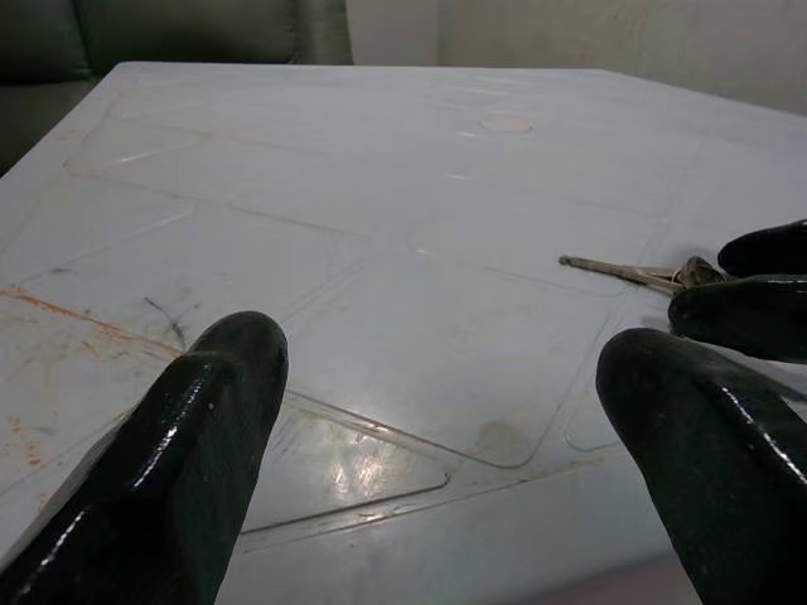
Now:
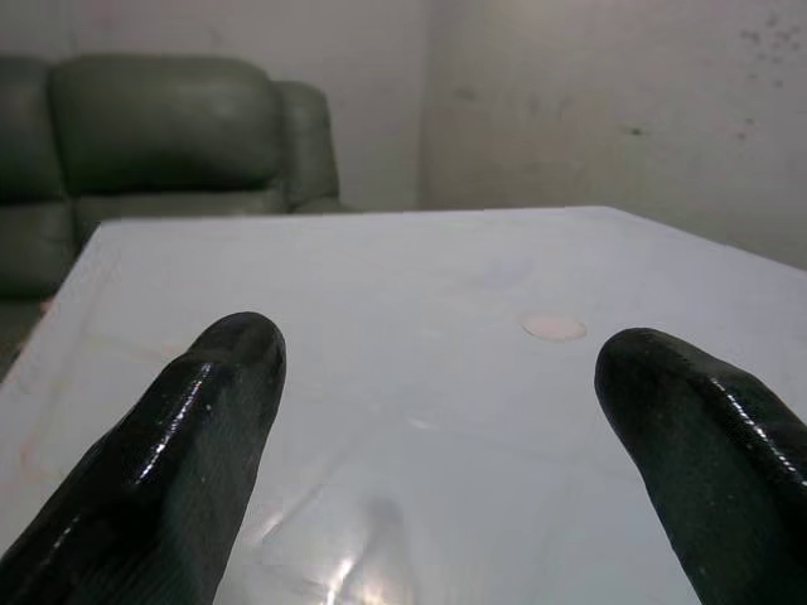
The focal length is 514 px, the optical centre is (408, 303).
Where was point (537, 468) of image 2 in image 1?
[453, 182]
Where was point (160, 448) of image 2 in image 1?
on the gripper
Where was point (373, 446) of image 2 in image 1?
[325, 168]
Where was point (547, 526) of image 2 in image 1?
[447, 202]
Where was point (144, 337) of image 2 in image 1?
[151, 118]
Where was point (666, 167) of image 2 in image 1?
[669, 29]
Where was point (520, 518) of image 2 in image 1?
[427, 199]
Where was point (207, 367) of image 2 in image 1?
on the gripper
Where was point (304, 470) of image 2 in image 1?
[267, 174]
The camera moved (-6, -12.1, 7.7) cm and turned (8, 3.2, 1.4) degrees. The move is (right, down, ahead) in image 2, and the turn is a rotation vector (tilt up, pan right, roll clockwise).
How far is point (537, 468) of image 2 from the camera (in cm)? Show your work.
Same point in image 1: (453, 182)
Lens distortion: small
Without the rotation = (453, 182) rotated by (-8, -3.2, -1.4) degrees = (421, 255)
Shift in y = 255 - 468 = -213 px
Pixels from centre = 255 - 303 = -48 px
Depth = (focal length × move down - pixels from centre × move ahead) / shift = (514 × (-12.1) - (-48) × 7.7) / (-213) = (-6219.4 - (-369.6)) / (-213) = -5849.8 / (-213) = 27.5 cm
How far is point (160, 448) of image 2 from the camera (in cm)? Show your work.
Same point in image 1: it moves with the camera, so can't triangulate
Depth by eye ≈ 6.1 cm
